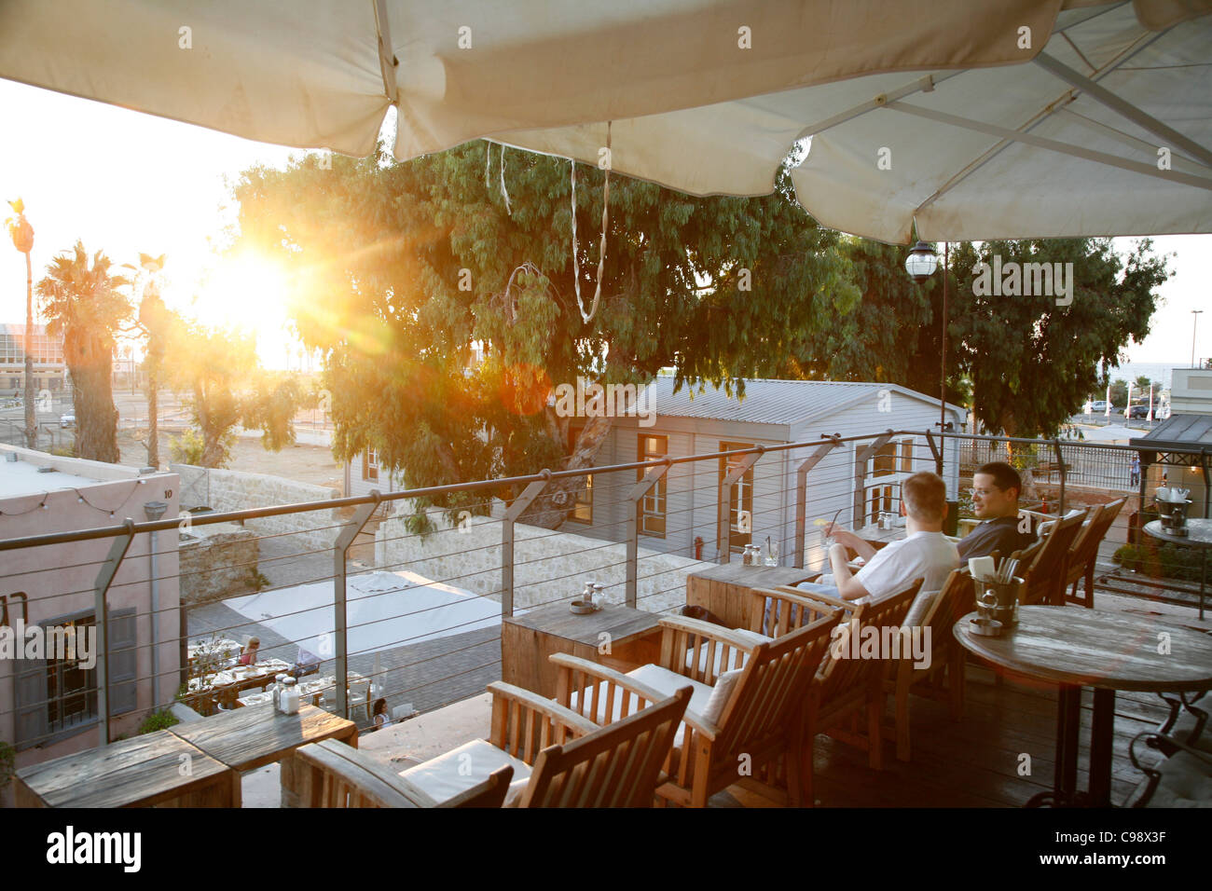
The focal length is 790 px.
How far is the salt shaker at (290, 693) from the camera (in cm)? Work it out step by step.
Endpoints: (290, 677), (288, 715)
True size ≈ 12.3 cm
Size in the image = √((290 − 288)² + (715 − 677)²) = 38 px
Depth = focal length × true size / size in the image = 790 × 12.3 / 38 = 255.7 cm
